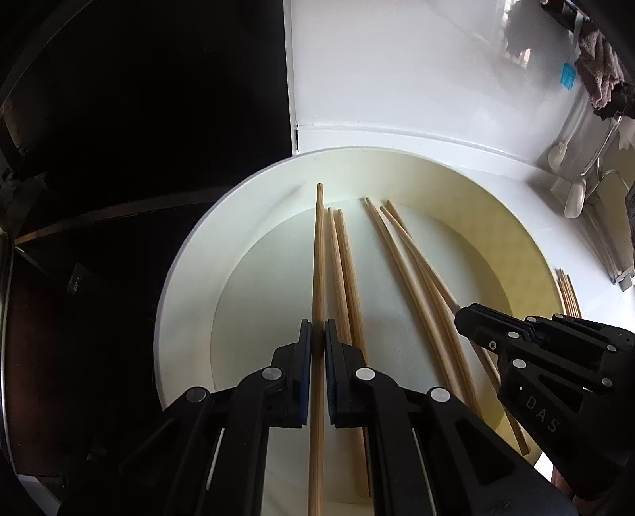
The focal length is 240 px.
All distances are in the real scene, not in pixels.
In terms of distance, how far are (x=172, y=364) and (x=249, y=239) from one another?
0.118 m

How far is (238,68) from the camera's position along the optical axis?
0.480 ft

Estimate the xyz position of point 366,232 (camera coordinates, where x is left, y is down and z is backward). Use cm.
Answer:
(-4.3, -3.0, -21.3)

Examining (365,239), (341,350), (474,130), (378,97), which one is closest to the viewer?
(341,350)

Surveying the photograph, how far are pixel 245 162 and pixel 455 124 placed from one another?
293mm

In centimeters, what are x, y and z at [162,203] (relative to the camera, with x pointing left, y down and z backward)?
(20.0, -8.0, -26.2)

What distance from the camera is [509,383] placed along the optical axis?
7.1 cm

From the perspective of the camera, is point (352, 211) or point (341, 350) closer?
point (341, 350)

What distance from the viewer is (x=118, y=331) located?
0.178m

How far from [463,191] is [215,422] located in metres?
0.240

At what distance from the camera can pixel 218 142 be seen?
0.689 ft

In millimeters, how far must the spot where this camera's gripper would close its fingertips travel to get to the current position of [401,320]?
78

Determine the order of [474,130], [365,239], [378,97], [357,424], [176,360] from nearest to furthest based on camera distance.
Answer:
[357,424] → [176,360] → [365,239] → [378,97] → [474,130]

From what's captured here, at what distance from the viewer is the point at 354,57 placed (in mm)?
201

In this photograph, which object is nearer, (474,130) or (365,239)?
(365,239)

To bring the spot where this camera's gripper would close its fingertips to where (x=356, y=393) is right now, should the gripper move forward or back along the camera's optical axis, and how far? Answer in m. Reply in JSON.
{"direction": "back", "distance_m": 0.057}

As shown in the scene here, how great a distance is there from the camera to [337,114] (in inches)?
10.70

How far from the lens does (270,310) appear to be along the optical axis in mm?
177

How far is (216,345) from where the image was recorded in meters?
0.163

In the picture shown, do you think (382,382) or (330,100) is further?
(330,100)

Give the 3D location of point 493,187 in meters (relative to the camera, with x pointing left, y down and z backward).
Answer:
(-0.280, -0.125, -0.301)

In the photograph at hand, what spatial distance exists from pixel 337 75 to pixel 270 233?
0.207m

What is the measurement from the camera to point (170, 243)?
23.5 cm

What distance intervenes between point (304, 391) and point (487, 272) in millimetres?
212

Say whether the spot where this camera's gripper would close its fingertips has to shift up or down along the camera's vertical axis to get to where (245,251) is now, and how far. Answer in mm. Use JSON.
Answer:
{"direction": "up", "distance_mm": 46}

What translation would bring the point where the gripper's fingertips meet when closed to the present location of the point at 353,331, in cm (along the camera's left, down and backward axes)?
(-2.6, 1.2, -3.9)

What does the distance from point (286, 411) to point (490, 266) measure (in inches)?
9.07
